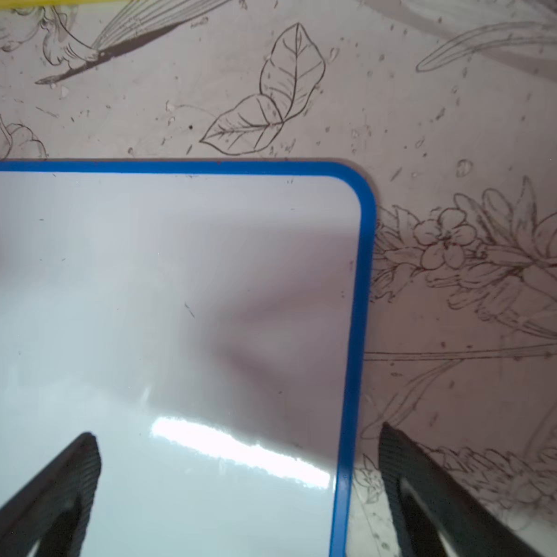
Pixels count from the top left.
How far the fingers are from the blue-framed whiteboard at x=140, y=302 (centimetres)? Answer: I estimate 9.0 cm.
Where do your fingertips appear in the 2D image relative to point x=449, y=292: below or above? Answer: In the 2D image, the fingertips are below point x=449, y=292.
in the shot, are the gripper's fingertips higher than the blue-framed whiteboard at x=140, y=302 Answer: No.
